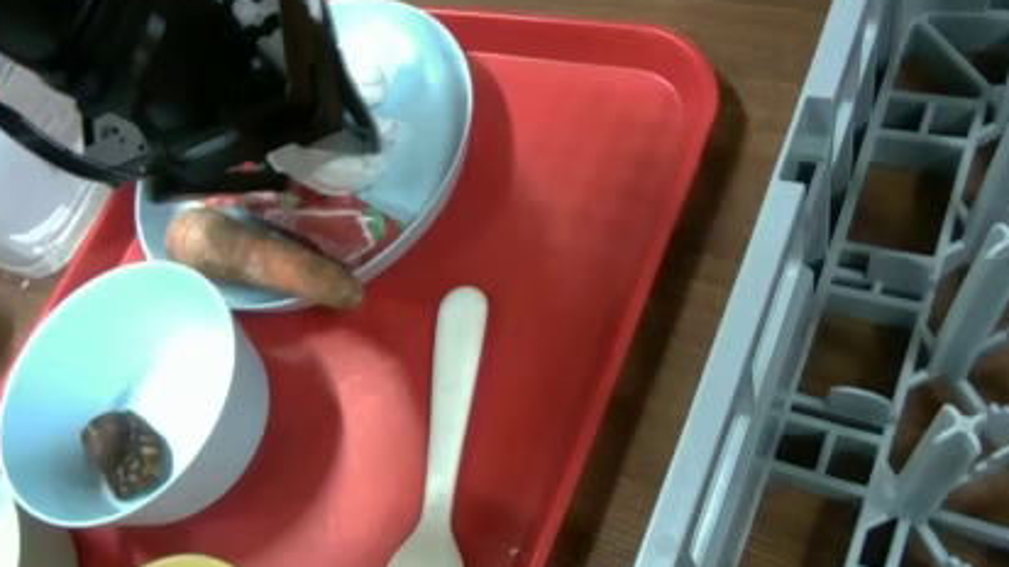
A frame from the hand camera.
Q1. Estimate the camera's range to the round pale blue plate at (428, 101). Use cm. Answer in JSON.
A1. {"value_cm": 39.1}

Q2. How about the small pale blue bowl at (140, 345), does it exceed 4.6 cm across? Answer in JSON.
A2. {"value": true}

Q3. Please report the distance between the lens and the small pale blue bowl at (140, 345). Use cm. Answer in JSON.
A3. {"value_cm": 36.7}

